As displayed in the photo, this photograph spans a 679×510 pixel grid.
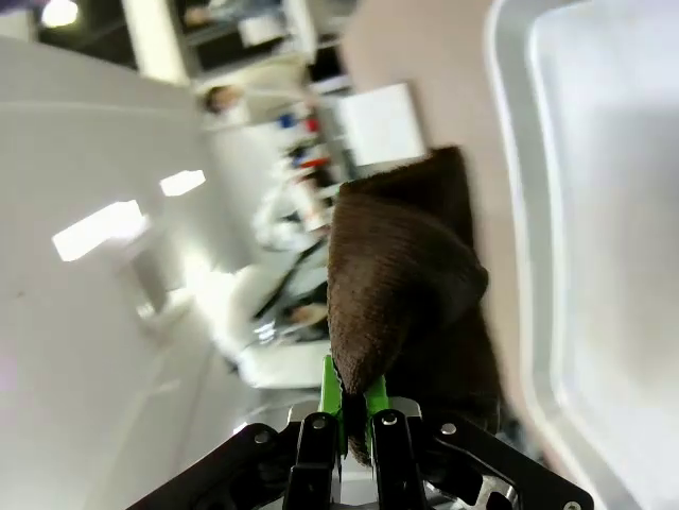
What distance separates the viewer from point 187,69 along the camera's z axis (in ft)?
18.222

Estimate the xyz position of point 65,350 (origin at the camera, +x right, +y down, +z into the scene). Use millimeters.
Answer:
(-1562, 496, 1777)

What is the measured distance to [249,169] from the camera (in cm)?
591.2

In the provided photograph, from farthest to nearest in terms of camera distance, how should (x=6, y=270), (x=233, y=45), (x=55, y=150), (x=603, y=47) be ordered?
(x=233, y=45) > (x=55, y=150) > (x=6, y=270) > (x=603, y=47)

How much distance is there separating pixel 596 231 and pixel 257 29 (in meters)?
5.734

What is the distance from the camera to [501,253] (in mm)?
390

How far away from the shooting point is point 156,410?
2446 millimetres

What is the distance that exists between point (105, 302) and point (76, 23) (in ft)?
17.377

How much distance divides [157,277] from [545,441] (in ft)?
10.828

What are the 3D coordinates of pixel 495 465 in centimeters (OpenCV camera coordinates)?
(3.7, 4.8, 7.8)

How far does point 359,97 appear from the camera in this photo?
0.550m

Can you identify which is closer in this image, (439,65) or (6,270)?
(439,65)

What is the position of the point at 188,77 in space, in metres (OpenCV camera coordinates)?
(-2.469, -3.039, 5.503)

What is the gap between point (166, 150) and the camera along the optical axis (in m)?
4.083

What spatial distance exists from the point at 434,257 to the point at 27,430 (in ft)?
6.858

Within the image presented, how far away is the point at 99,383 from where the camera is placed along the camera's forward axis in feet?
6.458

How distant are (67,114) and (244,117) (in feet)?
12.233

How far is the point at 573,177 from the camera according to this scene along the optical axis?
0.714 ft

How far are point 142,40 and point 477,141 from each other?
6824 millimetres

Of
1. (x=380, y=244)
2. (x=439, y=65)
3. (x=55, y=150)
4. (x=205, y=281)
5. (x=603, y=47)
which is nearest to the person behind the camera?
(x=380, y=244)

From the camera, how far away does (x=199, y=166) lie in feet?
16.770

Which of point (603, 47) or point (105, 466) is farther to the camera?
point (105, 466)
